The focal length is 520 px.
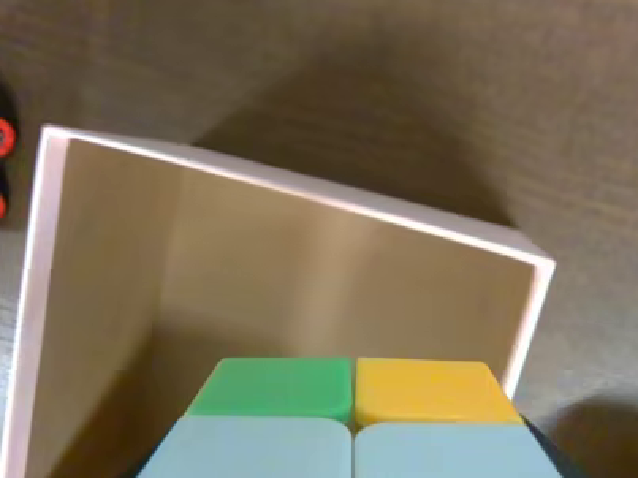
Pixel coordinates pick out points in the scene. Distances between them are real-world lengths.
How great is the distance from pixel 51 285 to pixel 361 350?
0.153 meters

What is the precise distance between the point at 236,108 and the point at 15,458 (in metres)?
0.195

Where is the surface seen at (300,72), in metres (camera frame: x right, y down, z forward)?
(-0.010, -0.088, 0.273)

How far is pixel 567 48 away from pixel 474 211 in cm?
8.8

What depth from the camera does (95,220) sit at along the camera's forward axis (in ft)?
0.751

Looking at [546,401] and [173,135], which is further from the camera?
[173,135]

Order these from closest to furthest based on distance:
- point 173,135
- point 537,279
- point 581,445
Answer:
point 537,279, point 581,445, point 173,135

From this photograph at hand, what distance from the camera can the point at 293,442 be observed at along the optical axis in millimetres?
72

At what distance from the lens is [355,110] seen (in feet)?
0.875

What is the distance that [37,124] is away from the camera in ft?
1.048

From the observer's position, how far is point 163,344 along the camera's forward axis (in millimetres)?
311

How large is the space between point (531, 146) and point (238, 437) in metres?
0.219

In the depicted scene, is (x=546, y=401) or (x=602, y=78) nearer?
(x=602, y=78)

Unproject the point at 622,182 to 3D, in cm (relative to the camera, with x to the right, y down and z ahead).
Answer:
(14.5, -2.7, 23.6)

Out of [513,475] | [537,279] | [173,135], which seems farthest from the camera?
[173,135]

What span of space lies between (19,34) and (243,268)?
0.195 meters

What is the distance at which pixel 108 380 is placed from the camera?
27.5cm

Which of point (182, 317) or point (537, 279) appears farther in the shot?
point (182, 317)

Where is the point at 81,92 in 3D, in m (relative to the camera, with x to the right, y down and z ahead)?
(-0.138, -0.086, 0.309)

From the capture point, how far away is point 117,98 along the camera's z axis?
0.304 metres

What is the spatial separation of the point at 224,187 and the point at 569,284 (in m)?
0.189

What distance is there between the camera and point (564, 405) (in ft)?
0.833

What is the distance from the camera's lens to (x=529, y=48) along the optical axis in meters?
0.241
